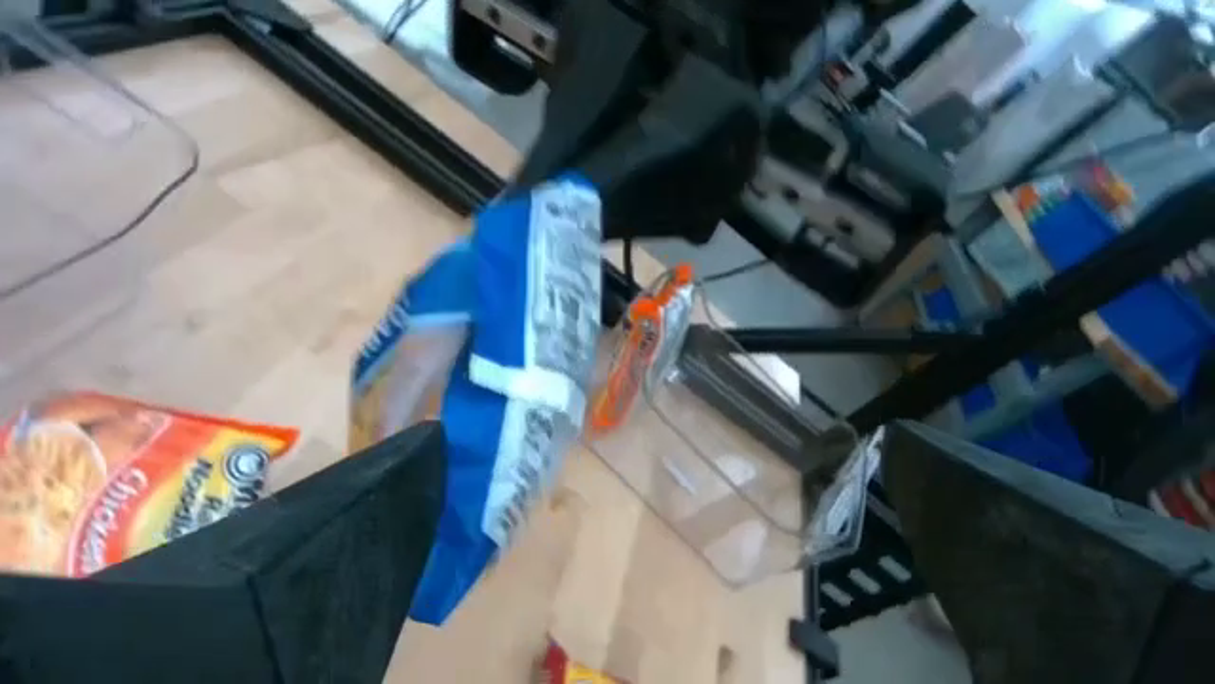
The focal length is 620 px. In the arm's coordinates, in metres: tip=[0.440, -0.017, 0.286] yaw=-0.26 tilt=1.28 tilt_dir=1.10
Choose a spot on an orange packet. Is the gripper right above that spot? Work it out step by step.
Orange packet: at (128, 472)
Where the gripper would land: below the image
Error right in the image ~ -0.111 m
Error up in the image ~ 0.103 m
Image right, in the arm's axes = (cos(yaw), sin(yaw)) = (cos(-0.26), sin(-0.26)) = (0.966, -0.257)
Image up, in the arm's axes = (-sin(yaw), cos(yaw)) = (0.257, 0.966)
Move = error right * image right + error up * image up = -0.111 * (0.966, -0.257) + 0.103 * (0.257, 0.966) = (-0.081, 0.128) m
Goal = tip + move = (0.440, -0.017) + (-0.081, 0.128) = (0.359, 0.111) m
Length of the move = sqrt((-0.081)**2 + 0.128**2) = 0.151 m
Lined up (within 0.02 m)? 0.151 >= 0.02, so no
